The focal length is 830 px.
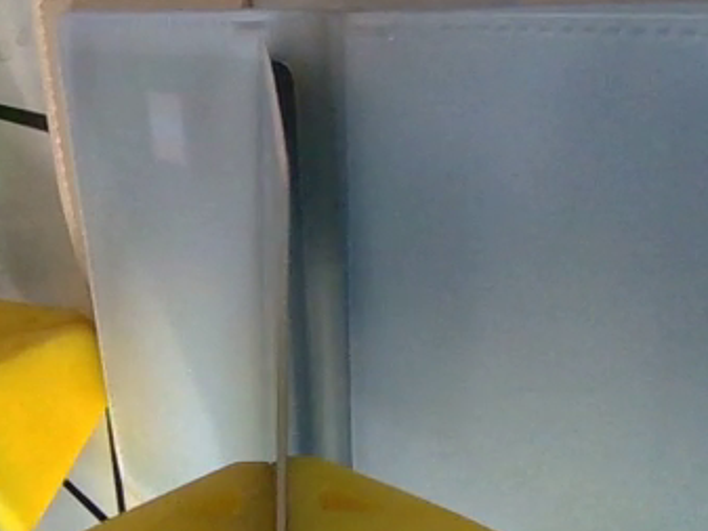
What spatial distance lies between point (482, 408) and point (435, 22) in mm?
43

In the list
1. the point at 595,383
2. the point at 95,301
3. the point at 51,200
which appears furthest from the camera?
the point at 51,200

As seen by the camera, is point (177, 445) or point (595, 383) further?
point (177, 445)

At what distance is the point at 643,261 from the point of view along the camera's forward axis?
0.261 feet

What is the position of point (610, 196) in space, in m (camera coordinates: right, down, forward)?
(0.024, -0.007, 0.081)

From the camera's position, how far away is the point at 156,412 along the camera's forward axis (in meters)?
0.147

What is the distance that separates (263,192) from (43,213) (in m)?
0.099

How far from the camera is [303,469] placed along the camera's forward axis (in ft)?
0.288

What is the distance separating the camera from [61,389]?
0.516 ft

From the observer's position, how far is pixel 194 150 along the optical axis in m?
0.119

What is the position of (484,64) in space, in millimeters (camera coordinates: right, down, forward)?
(13, -21, 87)

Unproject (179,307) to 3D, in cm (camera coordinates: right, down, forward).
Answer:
(-2.8, 0.7, 13.3)

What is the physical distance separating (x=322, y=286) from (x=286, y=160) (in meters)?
0.017

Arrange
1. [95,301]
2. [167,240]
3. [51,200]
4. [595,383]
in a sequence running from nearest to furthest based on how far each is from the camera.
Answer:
[595,383], [167,240], [95,301], [51,200]

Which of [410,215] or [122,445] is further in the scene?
[122,445]

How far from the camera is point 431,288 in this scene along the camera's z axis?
96 millimetres

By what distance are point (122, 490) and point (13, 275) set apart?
6.5cm

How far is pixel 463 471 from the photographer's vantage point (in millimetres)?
101

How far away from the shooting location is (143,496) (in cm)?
16.6

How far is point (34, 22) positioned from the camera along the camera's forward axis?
165 millimetres

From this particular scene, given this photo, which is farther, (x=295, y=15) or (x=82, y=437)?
(x=82, y=437)

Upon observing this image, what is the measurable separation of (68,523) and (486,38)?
0.194 metres

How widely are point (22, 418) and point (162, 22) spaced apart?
0.260ft
